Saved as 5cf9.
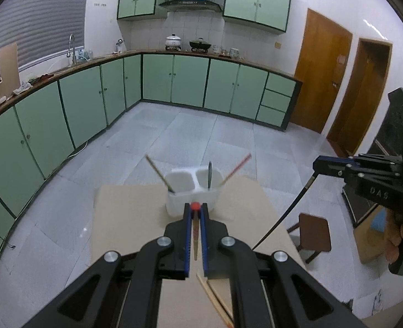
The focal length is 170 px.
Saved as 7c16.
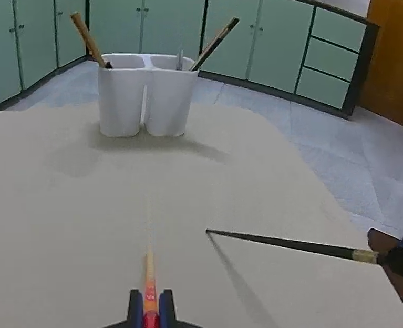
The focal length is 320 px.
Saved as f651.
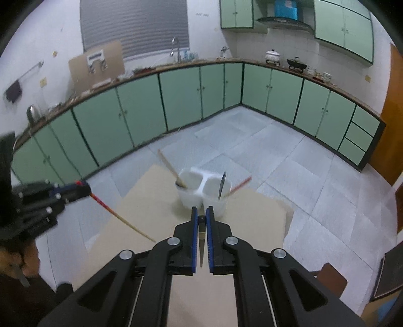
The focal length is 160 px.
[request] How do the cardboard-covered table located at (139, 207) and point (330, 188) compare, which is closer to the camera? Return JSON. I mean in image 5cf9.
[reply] {"value": "cardboard-covered table located at (139, 207)"}
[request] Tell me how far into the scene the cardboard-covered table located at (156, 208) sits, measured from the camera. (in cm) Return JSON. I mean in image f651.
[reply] {"value_cm": 50.7}
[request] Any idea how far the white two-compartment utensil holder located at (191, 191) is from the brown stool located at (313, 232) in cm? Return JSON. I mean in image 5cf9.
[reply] {"value_cm": 84.2}
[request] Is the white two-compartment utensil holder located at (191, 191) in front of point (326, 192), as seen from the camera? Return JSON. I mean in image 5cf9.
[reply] {"value": true}
